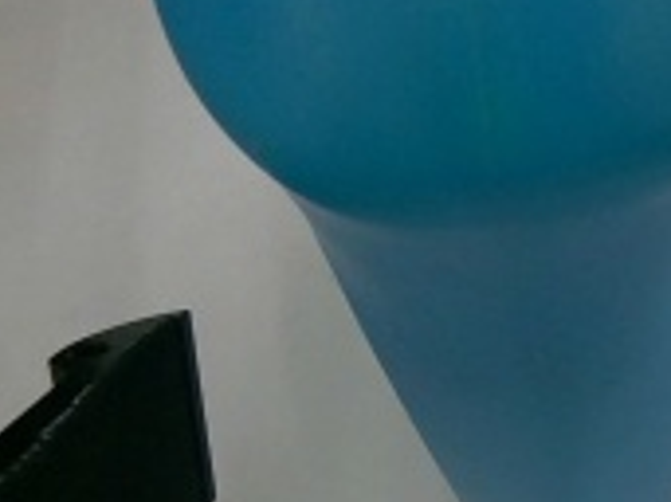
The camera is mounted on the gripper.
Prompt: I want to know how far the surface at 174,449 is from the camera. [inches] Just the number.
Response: 3.8

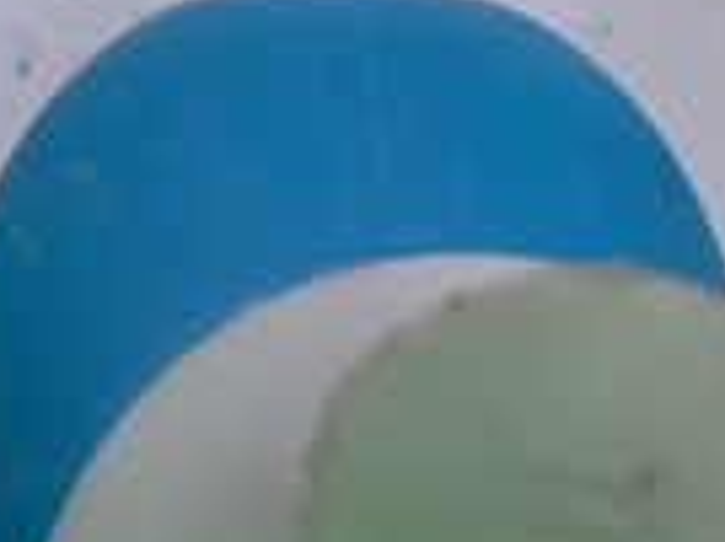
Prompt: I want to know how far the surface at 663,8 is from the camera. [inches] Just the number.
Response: 16.1

